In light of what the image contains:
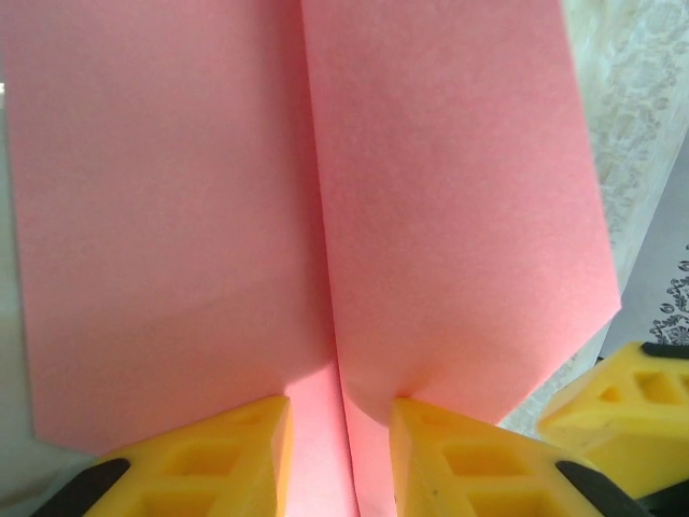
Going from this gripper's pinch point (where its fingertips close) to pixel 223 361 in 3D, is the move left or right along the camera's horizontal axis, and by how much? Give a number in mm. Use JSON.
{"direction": "left", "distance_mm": 20}

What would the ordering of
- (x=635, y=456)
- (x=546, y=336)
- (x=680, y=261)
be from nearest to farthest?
1. (x=546, y=336)
2. (x=635, y=456)
3. (x=680, y=261)

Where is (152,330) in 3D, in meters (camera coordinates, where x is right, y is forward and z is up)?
(-0.027, 0.061, -0.010)

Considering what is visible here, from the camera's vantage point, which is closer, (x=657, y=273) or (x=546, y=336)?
(x=546, y=336)

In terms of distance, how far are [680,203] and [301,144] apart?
0.593 metres

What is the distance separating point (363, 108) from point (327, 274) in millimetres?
33

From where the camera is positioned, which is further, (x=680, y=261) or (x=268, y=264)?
(x=680, y=261)

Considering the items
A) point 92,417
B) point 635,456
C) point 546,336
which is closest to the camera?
point 92,417

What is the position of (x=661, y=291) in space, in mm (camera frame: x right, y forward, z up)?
(405, 523, -36)

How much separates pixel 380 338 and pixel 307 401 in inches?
0.90

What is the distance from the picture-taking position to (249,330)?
0.075m

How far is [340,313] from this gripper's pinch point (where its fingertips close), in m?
0.024

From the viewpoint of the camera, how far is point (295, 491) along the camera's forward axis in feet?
0.344

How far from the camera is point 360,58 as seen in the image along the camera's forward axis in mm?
67

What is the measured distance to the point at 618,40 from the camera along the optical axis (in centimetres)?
17.6

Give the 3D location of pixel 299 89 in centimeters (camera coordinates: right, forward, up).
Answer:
(-0.6, 6.5, 2.7)

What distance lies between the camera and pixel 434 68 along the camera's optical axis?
0.222 ft

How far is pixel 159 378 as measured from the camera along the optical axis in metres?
0.065

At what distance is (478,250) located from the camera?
79 millimetres

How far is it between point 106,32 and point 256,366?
57mm

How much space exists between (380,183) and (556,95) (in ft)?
0.105

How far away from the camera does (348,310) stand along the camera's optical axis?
8.9 centimetres

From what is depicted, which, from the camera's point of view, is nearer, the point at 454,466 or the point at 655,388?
the point at 454,466

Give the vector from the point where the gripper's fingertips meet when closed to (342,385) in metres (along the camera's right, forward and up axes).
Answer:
(0.000, 0.006, 0.005)

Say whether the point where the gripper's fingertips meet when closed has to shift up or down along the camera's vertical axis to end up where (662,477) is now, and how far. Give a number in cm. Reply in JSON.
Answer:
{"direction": "down", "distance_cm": 2.5}

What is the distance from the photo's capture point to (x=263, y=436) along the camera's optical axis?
71 mm

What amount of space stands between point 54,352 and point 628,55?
24.4cm
